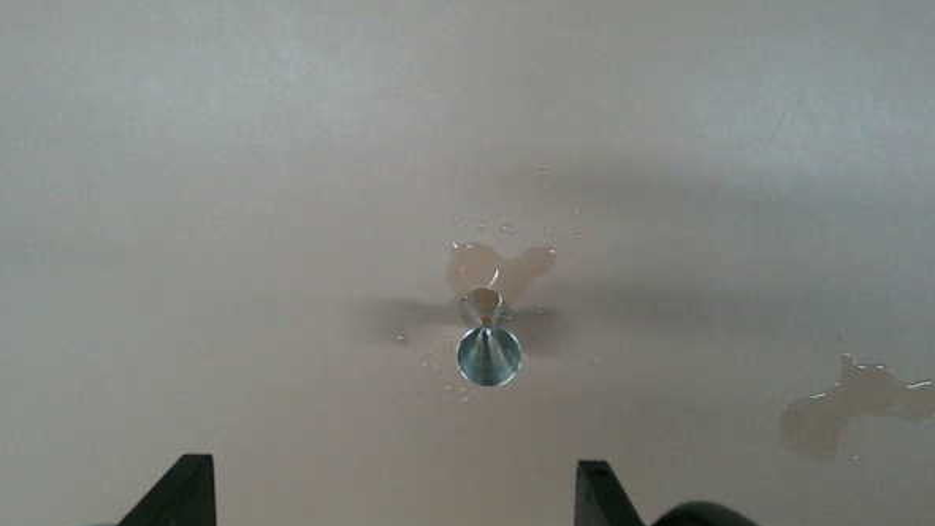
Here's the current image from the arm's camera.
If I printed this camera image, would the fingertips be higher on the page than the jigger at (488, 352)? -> no
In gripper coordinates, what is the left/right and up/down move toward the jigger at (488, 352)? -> 50 mm right / 33 mm down
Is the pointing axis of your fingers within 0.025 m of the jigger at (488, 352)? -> no
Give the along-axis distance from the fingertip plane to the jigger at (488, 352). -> approx. 290 mm
